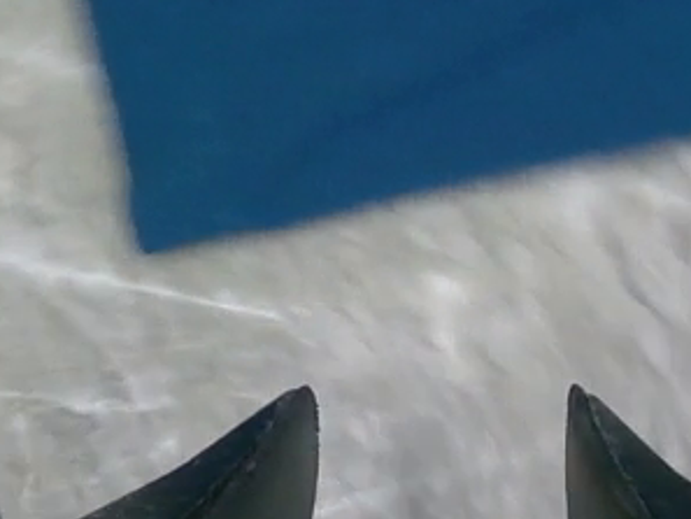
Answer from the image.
Q1. Could you estimate how far the point at column 540, row 147 is from the camera?
A1. 236 mm.

Q2. Does the point at column 343, row 3 fall at a range of less than 400 mm from the camera?
A2. Yes

Q3. Tell me the distance between the camera and the point at column 552, row 233.
A3. 245 mm or so.

